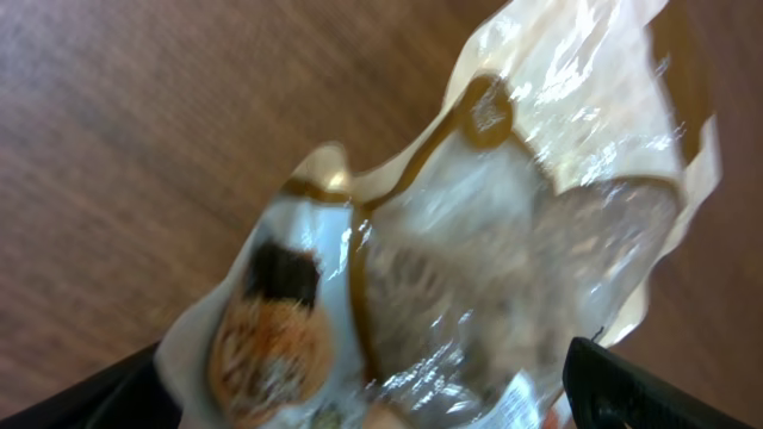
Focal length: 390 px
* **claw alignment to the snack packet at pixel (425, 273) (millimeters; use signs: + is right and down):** [15, -3]
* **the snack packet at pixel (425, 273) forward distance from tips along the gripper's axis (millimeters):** 32
